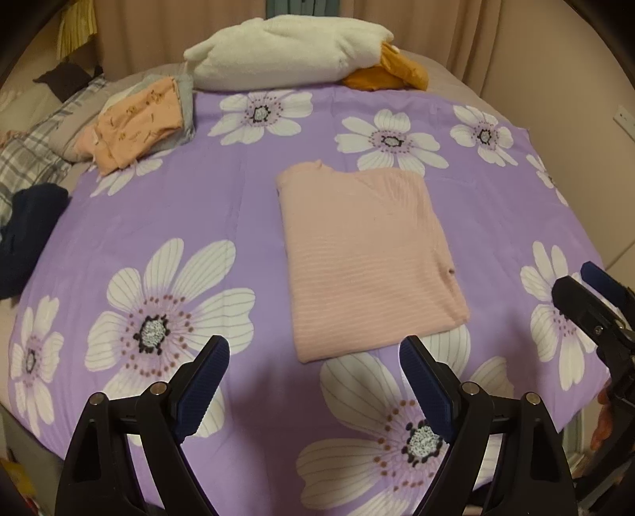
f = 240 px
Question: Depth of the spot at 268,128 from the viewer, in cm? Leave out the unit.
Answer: 45.2

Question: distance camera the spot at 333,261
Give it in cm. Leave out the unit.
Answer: 24.2

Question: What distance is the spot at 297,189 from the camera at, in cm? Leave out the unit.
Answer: 28.4

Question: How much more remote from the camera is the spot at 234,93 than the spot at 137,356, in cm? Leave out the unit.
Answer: 26.1

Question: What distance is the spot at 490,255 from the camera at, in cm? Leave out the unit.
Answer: 28.7

